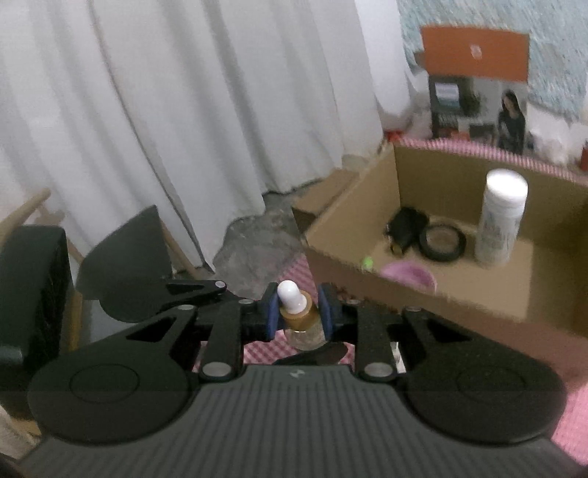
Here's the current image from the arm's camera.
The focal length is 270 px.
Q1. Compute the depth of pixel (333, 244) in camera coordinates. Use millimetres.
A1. 276

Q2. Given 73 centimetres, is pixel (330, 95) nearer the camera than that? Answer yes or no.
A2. no

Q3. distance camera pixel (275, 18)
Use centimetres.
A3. 99

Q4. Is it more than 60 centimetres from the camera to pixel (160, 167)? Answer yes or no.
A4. yes

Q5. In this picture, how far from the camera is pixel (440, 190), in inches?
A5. 13

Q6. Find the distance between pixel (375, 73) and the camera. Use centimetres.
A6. 121

